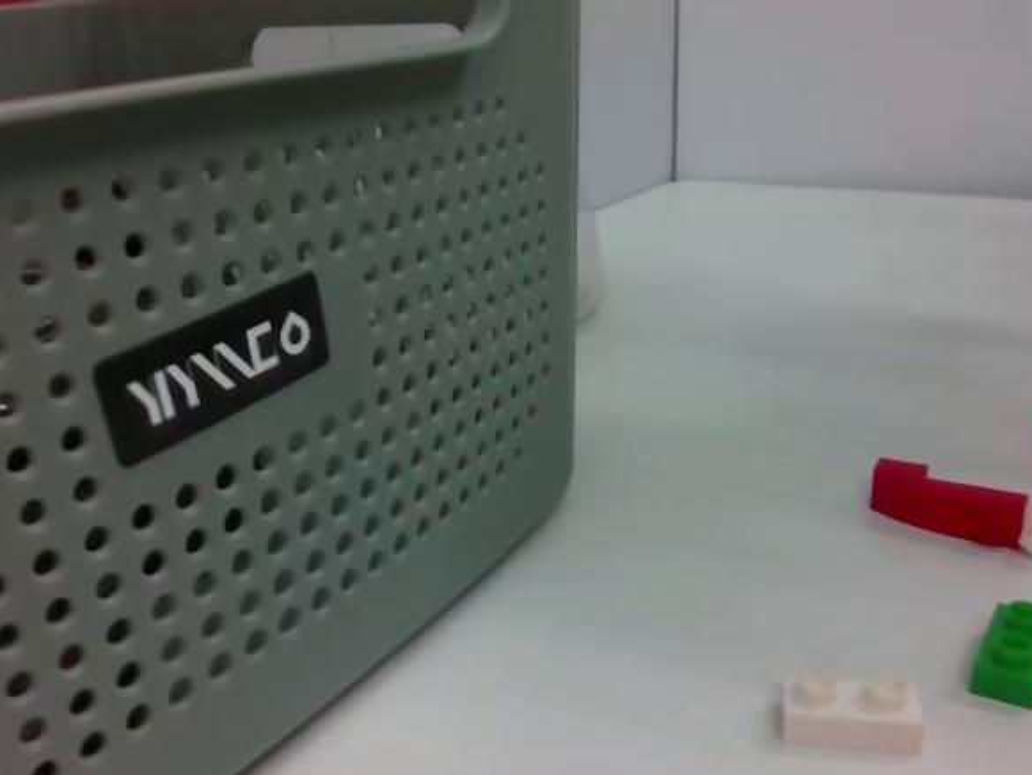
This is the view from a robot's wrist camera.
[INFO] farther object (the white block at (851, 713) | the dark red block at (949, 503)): dark red block
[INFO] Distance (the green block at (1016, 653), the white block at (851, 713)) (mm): 49
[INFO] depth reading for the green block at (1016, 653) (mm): 272
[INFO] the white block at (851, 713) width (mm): 18
